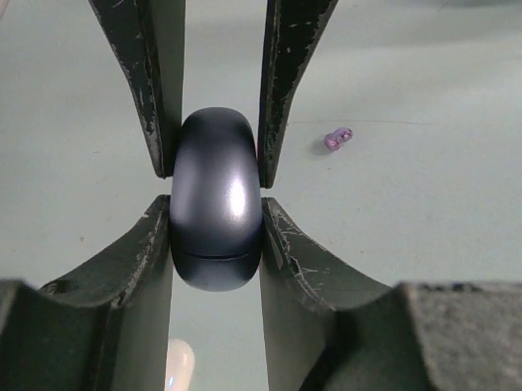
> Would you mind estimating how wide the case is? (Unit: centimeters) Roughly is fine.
about 3 centimetres
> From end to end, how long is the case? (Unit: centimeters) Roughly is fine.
about 6 centimetres
